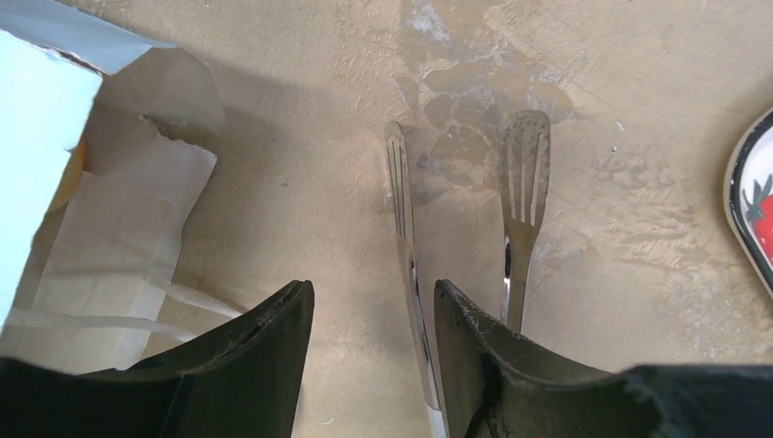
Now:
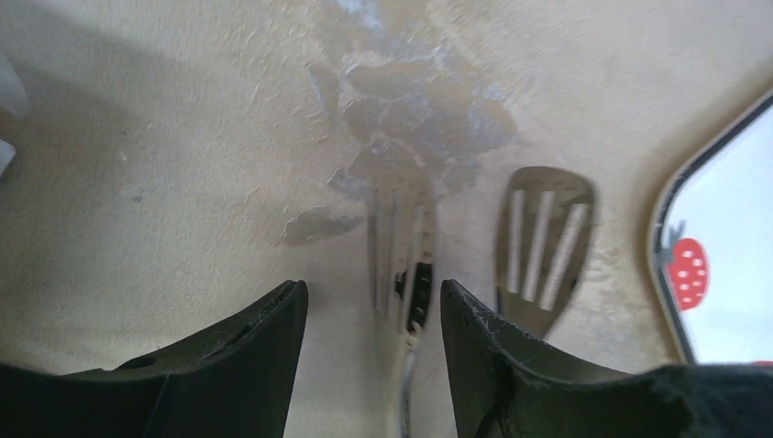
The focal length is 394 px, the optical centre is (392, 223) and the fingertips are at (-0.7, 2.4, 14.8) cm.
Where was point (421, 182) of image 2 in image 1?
[490, 158]
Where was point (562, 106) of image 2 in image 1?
[618, 79]
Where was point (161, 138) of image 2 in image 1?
[298, 141]
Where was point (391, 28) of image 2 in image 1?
[456, 38]
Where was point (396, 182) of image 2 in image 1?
[470, 159]
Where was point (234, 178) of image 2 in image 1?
[347, 165]
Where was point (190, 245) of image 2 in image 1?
[320, 216]
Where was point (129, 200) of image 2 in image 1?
[280, 185]
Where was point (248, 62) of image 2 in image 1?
[352, 80]
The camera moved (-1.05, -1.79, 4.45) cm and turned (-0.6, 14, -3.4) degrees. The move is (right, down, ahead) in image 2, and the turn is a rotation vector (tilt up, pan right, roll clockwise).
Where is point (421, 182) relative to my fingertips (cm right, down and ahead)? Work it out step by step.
Match in image 1: (490, 158)
Lens distortion: small
Corrected for the turn = (490, 158) rotated by (0.6, -14, 3.4) degrees = (396, 159)
Shift in x = 396 − 421 = -25 px
Pixels from centre = 396 − 392 = 4 px
Depth = (focal length × move right − pixels from centre × move ahead) / shift = (394 × (-1.05) − 4 × 4.45) / (-25) = (-413.7 − 17.8) / (-25) = -431.5 / (-25) = 17.3 cm
Right of the camera = (x − centre x) × depth / focal length = (421 − 392) × 17.3 / 394 = 1.3 cm
Down from the camera = (y − centre y) × depth / focal length = (182 − 223) × 17.3 / 394 = -1.8 cm
From the fingertips = (right, down, depth) − fingertips = (1.3, -1.8, 17.3) − (-0.7, 2.4, 14.8) = (2.0, -4.2, 2.5) cm
Would closing now pinch that exact spot? no
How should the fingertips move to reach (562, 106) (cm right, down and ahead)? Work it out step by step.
Match in image 1: (618, 79)
Lens distortion: small
Corrected for the turn = (618, 79) rotated by (0.6, -14, 3.4) degrees = (511, 99)
Shift in x = 511 − 562 = -51 px
Pixels from centre = 511 − 392 = 119 px
Depth = (focal length × move right − pixels from centre × move ahead) / shift = (394 × (-1.05) − 119 × 4.45) / (-51) = (-413.7 − 529.55) / (-51) = -943.25 / (-51) = 18.5 cm
Right of the camera = (x − centre x) × depth / focal length = (562 − 392) × 18.5 / 394 = 8.0 cm
Down from the camera = (y − centre y) × depth / focal length = (106 − 223) × 18.5 / 394 = -5.5 cm
From the fingertips = (right, down, depth) − fingertips = (8.0, -5.5, 18.5) − (-0.7, 2.4, 14.8) = (8.7, -7.9, 3.7) cm
Would closing now pinch that exact spot? no
